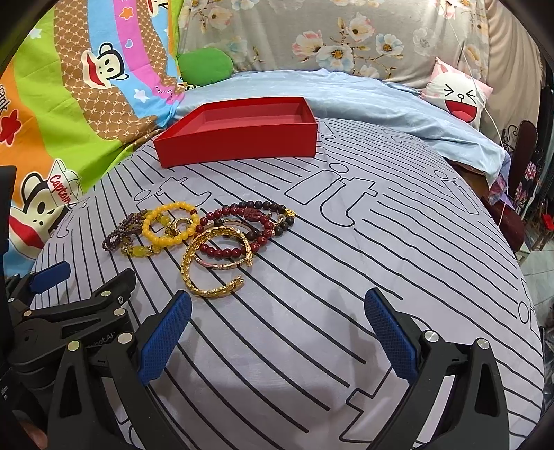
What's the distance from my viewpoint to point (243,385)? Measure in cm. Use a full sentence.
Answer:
In camera coordinates, point (243,385) has a depth of 10.2 centimeters.
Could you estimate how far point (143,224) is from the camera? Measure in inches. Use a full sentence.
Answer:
In camera coordinates, point (143,224) has a depth of 7.5 inches.
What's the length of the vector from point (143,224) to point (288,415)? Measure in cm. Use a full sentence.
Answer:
A straight line from point (143,224) to point (288,415) would be 20.9 centimeters long.
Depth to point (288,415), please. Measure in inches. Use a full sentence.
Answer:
Point (288,415) lies at roughly 3.5 inches from the camera.
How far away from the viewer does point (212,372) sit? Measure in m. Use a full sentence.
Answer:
The camera is separated from point (212,372) by 0.107 meters.
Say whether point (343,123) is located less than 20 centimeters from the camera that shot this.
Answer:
no
